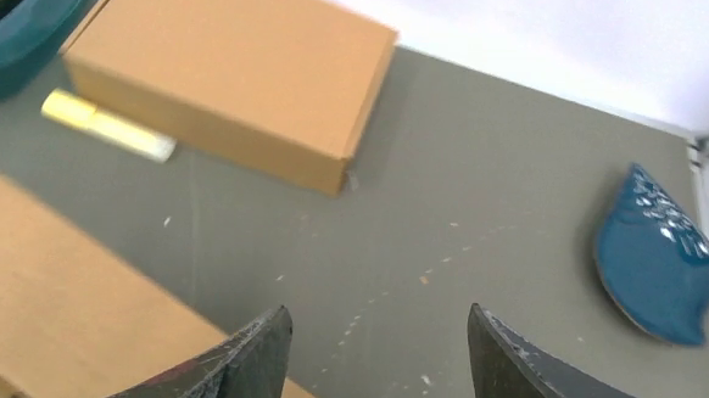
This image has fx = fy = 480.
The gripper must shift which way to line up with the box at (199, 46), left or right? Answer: left
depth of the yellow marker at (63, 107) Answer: 16.9 inches
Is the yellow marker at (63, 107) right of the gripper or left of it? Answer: left
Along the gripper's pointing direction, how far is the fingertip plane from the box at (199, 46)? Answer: 13.6 inches
